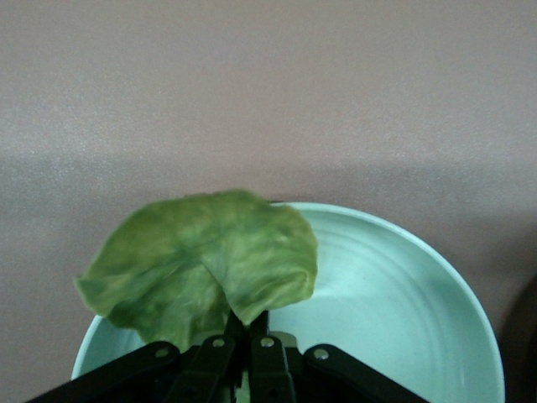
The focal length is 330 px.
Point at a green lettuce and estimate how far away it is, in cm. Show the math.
Position in the image: (189, 259)
Edge pixels: (90, 308), (306, 221)
Span in the image = sqrt((306 - 90)^2 + (308 - 221)^2) = 233 px
Physical span ≈ 9.0 cm
Distance = focal length * physical span / span in the image = 330 * 9.0 / 233 = 12.7 cm
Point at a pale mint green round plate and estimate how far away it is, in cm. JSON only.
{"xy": [388, 302], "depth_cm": 16.3}
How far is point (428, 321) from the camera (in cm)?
16.0
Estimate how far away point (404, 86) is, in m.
0.161
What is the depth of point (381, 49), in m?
0.158
